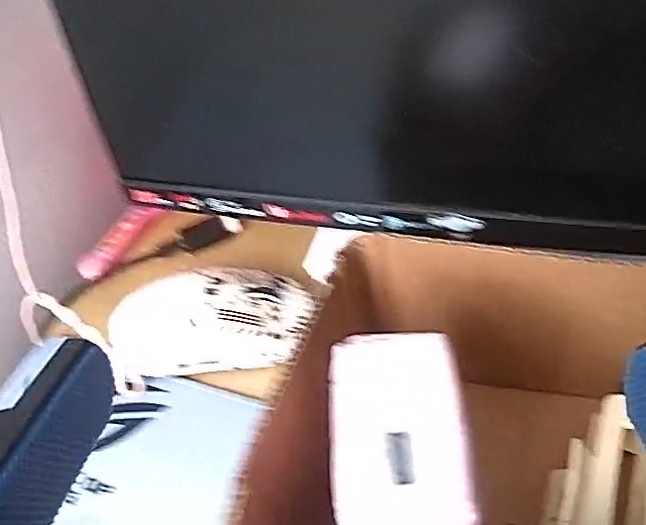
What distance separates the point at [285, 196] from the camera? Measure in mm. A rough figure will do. 281 mm.
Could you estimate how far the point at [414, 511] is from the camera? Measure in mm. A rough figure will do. 158 mm.
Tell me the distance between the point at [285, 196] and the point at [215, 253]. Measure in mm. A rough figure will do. 150 mm.
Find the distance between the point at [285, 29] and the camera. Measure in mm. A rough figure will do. 213 mm.
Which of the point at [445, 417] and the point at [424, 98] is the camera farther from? The point at [424, 98].
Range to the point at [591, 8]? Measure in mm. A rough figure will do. 172 mm.
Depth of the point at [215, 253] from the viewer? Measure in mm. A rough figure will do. 418 mm.
